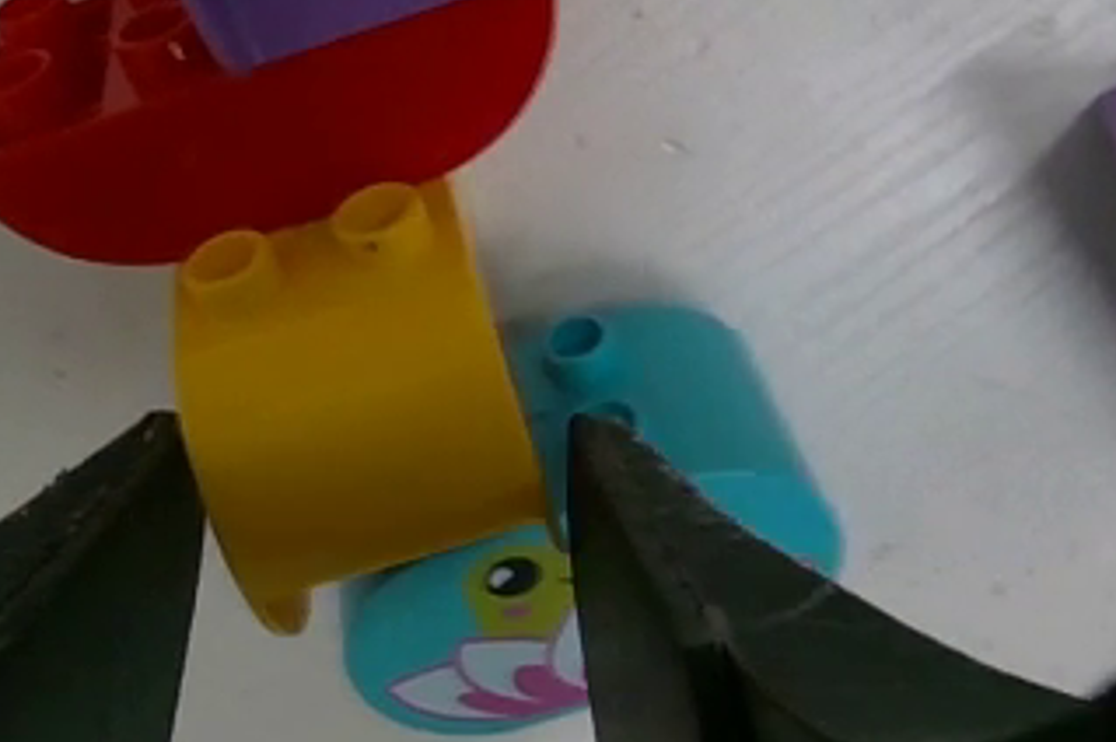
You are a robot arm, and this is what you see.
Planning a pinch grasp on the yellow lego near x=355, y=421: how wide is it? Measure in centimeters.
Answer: 3.1
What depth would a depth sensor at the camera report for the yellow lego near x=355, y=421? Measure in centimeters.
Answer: 13.0
